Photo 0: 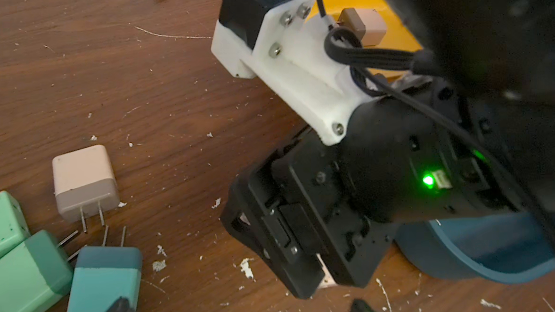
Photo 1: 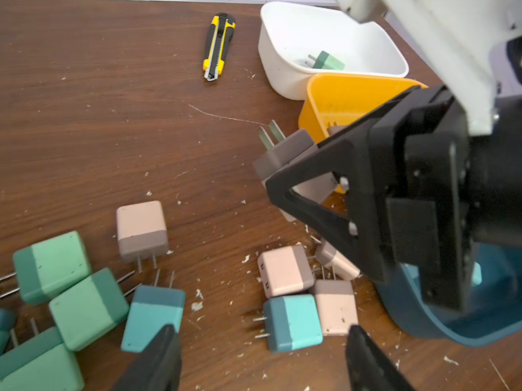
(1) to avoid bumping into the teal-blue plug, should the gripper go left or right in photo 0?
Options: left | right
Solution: right
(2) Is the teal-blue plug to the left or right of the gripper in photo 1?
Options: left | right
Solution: left
